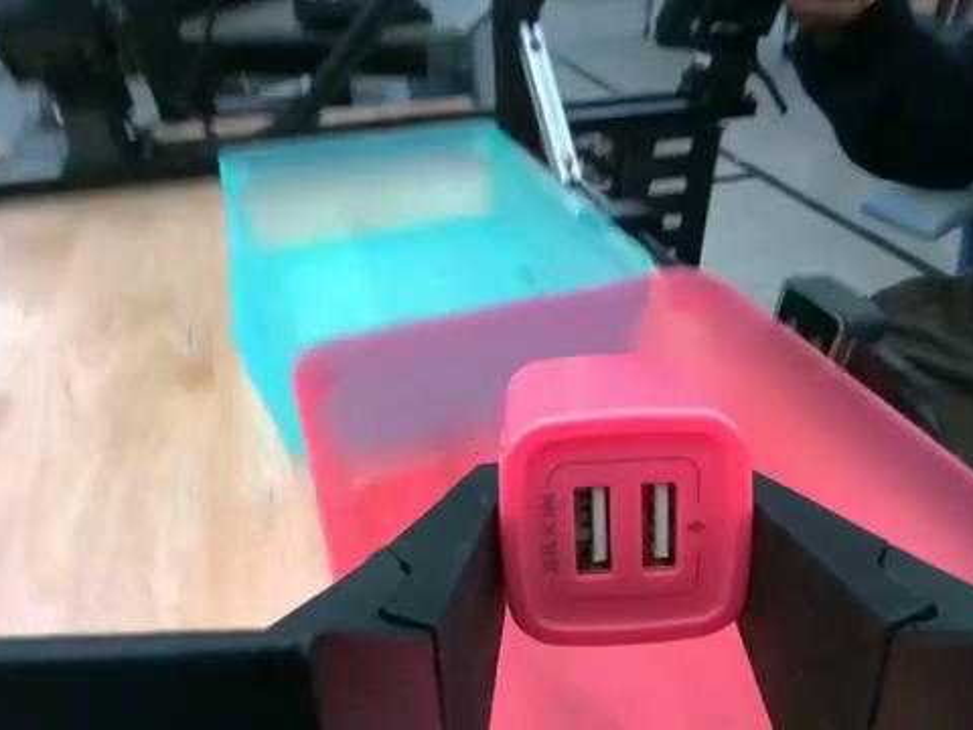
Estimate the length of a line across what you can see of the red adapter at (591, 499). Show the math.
Physical span ≈ 3.3 cm
Endpoints: (499, 499), (751, 499)
Span in the image = 751 − 499 = 252 px
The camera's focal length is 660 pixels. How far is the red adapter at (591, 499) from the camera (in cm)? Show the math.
Distance from the camera = focal length × physical span / span in the image = 660 × 3.3 / 252 = 8.6 cm
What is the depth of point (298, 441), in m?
0.29
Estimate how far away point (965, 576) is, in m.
0.20
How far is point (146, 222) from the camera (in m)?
0.49
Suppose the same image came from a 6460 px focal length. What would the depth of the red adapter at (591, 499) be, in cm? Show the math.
Distance from the camera = focal length × physical span / span in the image = 6460 × 3.3 / 252 = 84.6 cm
